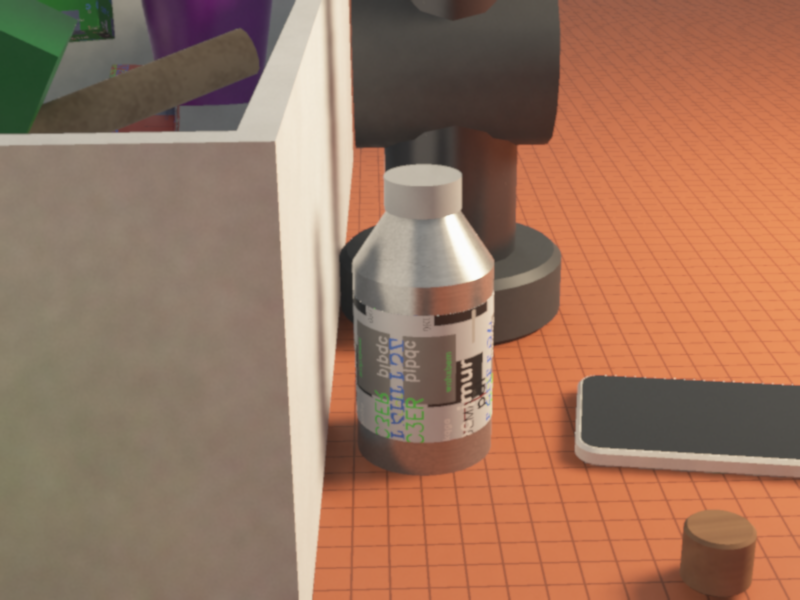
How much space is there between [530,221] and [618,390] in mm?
263

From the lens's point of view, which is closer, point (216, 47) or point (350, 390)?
point (350, 390)

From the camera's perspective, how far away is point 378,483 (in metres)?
0.49

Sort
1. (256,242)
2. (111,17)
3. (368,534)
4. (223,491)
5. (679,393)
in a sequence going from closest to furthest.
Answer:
1. (256,242)
2. (223,491)
3. (368,534)
4. (679,393)
5. (111,17)

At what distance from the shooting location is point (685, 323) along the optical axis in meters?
0.64

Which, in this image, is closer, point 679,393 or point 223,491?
point 223,491

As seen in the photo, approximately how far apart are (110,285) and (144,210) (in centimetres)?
2.3

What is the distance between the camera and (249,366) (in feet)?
1.11

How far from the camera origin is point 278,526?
1.173ft

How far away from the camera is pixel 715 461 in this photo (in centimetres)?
49.1

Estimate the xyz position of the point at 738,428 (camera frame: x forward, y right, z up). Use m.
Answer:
(0.512, 0.139, -0.053)

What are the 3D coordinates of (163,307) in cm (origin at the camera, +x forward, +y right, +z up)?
(33.2, -6.3, -0.2)

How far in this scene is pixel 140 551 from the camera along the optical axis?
14.18 inches

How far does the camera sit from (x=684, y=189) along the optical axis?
854 mm

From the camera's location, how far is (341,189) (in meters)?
0.72

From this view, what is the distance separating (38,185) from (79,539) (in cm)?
10.6

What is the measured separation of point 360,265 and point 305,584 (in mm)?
137
